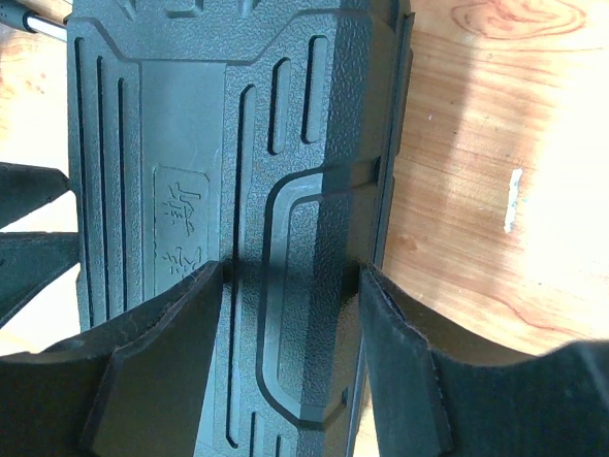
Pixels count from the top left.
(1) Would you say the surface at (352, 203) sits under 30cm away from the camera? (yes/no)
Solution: Yes
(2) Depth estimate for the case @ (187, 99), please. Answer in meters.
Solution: 0.142
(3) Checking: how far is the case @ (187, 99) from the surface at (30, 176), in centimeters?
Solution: 13.4
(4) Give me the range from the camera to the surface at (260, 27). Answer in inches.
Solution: 4.9
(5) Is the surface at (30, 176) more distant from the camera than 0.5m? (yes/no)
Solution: No
